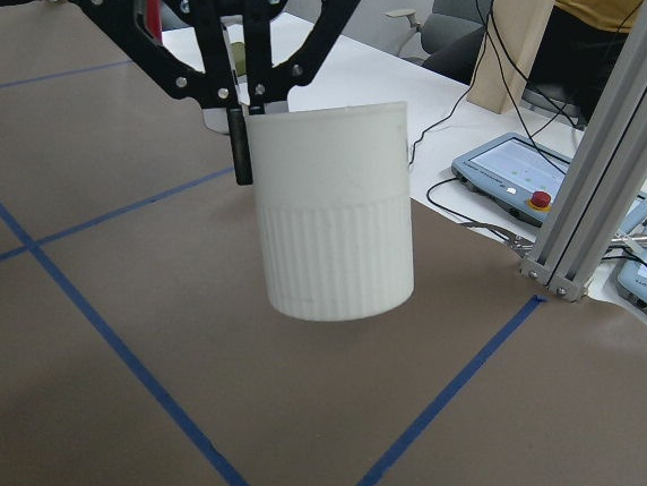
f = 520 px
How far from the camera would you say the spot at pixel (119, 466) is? 371 mm.
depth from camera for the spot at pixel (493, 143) 1004 mm.
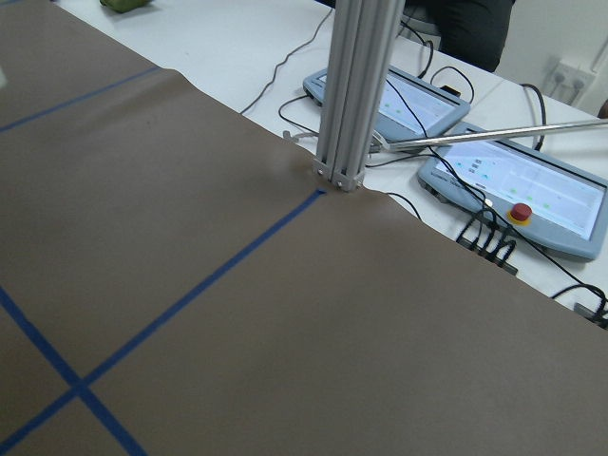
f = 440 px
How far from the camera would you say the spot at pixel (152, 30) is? 1085 mm.
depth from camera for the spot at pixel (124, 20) 1112 mm.
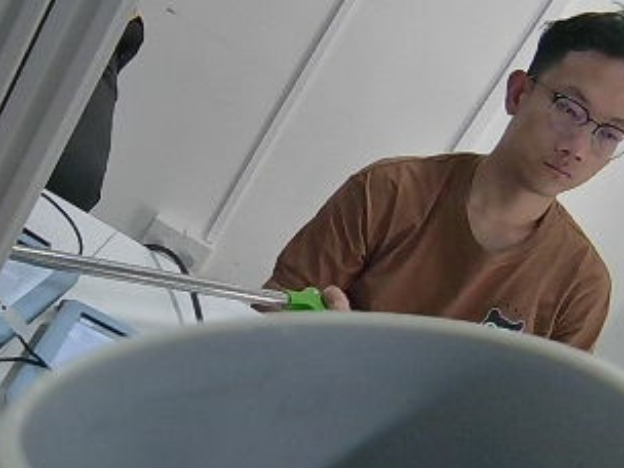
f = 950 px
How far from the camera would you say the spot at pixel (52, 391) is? 127 mm.
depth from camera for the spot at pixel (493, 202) 1457 mm.
